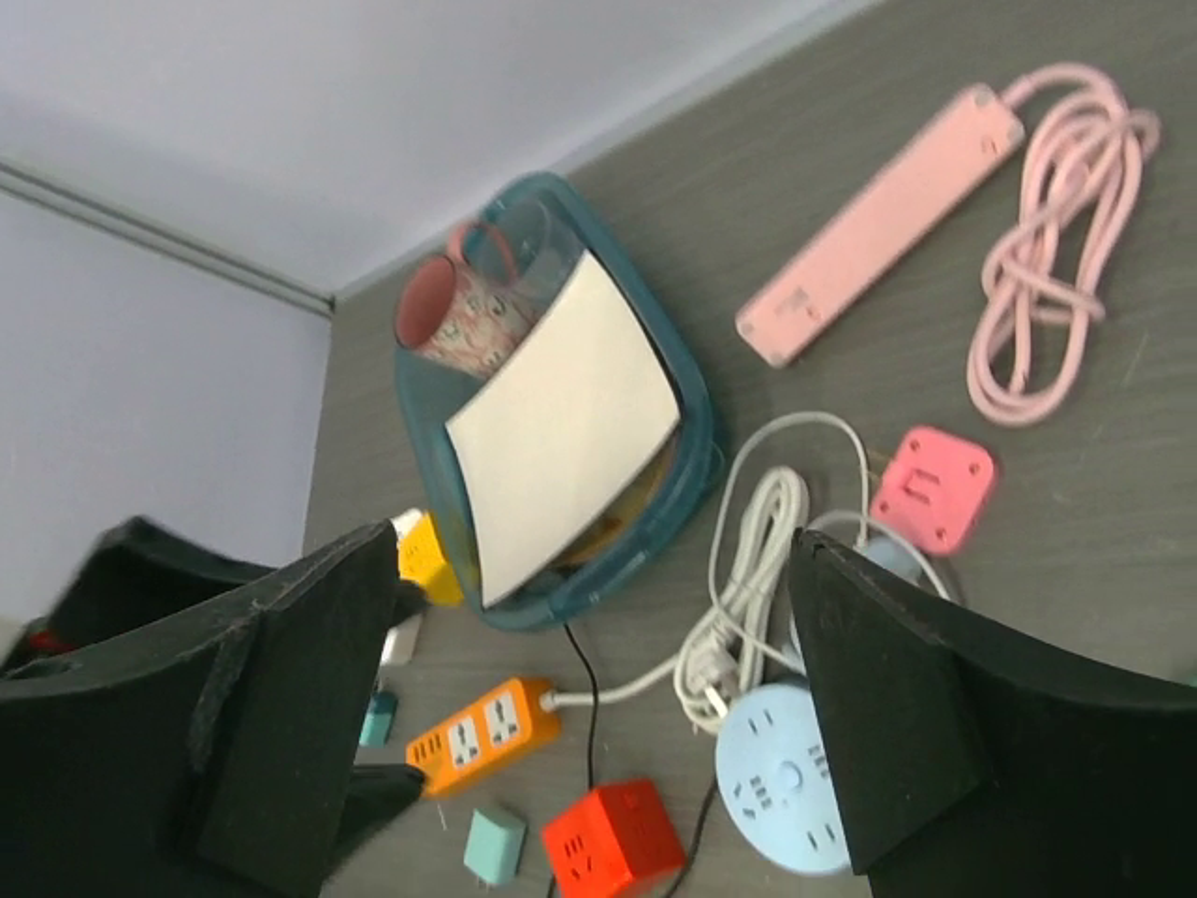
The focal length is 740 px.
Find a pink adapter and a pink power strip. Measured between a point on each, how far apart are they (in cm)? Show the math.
Pink adapter: pixel (941, 477), depth ≈ 41.2 cm
Pink power strip: pixel (975, 135), depth ≈ 42.5 cm
Offset in the image plane ≈ 20.2 cm
Depth offset = 42.5 − 41.2 = 1.3 cm
Distance = √(offset in the image plane² + depth offset²) = √(20.2² + 1.3²) = 20.2 cm
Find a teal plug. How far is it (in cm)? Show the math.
Location: (496, 831)
Opposite edges: (469, 840), (519, 853)
Span in the image = √((519 − 469)² + (853 − 840)²) = 52 px
Actual span ≈ 4.1 cm
Depth = focal length × actual span / span in the image = 740 × 4.1 / 52 = 58.3 cm
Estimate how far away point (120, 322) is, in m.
0.85
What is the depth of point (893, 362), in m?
0.46
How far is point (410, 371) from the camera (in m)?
0.68
